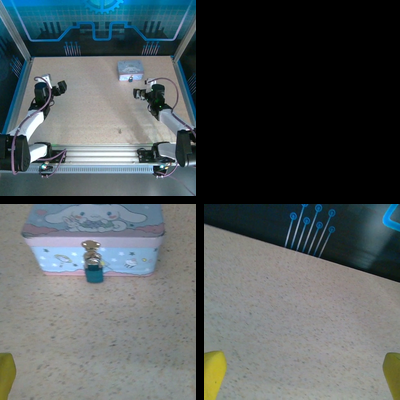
### How far away from the fingertips is the box at 93,222? (in inches)
The distance separating the box at 93,222 from the fingertips is 7.5 in.

### How far away from the fingertips is the padlock at 94,275? (in inches)
The distance separating the padlock at 94,275 from the fingertips is 7.3 in.

### How far away from the fingertips is the golden clasp at 91,247? (in inches)
The distance separating the golden clasp at 91,247 from the fingertips is 6.7 in.

